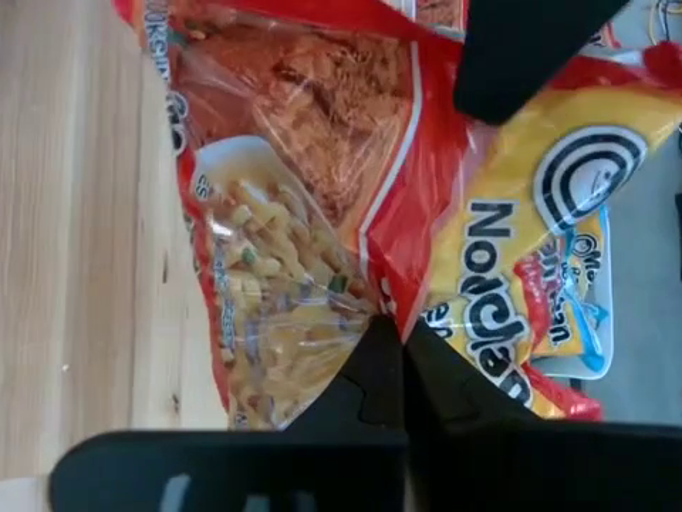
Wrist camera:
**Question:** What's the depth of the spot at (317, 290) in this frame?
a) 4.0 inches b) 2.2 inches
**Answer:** a

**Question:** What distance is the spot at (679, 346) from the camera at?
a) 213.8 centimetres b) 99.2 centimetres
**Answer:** a

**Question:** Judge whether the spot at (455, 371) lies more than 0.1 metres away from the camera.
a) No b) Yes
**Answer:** a

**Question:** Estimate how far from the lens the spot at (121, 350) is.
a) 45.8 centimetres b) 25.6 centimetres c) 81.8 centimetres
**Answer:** b

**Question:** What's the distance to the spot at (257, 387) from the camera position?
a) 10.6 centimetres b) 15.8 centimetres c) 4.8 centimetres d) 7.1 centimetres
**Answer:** a

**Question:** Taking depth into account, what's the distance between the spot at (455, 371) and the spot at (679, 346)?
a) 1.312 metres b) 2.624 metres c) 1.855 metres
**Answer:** b

